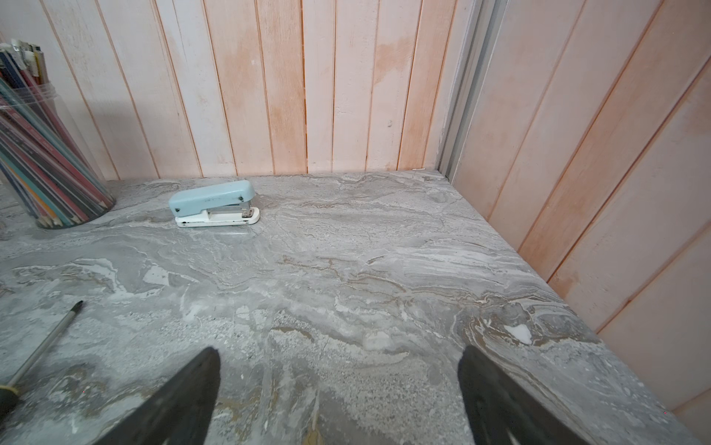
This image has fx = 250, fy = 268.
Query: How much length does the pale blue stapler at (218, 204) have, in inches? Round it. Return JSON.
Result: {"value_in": 4}
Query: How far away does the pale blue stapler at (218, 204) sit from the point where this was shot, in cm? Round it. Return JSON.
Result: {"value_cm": 31}
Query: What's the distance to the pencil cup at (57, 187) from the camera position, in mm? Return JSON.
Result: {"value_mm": 302}
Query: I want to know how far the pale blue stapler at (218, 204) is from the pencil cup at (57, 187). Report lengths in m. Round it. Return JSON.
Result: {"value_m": 0.19}
